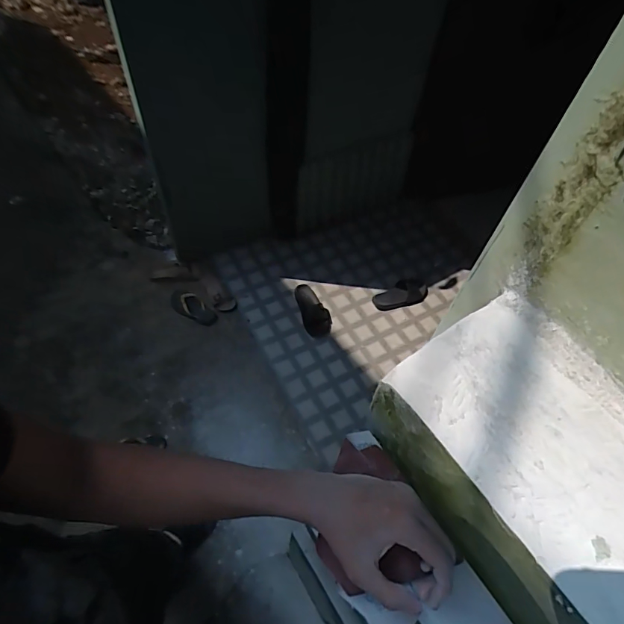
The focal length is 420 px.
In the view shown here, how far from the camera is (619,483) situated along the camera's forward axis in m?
0.190

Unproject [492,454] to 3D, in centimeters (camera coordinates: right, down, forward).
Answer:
(8.4, 6.6, 19.4)

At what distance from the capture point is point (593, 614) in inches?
6.40

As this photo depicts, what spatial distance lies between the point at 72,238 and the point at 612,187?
2.247 m

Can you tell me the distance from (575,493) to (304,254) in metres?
2.082

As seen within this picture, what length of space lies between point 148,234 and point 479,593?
2061mm

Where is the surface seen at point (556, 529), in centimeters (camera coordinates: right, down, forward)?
(10.4, 9.3, 17.9)

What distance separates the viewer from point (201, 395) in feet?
5.540

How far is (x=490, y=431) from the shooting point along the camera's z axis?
0.658 ft

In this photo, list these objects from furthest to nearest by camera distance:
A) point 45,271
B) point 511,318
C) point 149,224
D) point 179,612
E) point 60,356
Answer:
point 149,224
point 45,271
point 60,356
point 179,612
point 511,318

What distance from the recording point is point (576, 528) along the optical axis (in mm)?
179

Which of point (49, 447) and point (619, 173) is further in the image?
point (49, 447)

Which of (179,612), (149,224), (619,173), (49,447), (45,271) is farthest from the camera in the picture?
(149,224)

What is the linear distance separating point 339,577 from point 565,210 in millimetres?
365

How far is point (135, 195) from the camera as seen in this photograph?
222.4 cm

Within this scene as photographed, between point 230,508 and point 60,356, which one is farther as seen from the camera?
point 60,356

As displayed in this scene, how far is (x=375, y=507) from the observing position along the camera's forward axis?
1.236 feet

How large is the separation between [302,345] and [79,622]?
1493 millimetres

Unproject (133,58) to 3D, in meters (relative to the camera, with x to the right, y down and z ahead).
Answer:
(-0.511, -0.727, 1.203)

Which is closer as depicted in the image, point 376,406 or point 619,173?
point 619,173

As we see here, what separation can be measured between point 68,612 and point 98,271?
1785 mm

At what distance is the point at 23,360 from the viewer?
1719 millimetres

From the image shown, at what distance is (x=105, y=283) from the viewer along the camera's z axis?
1.888 metres
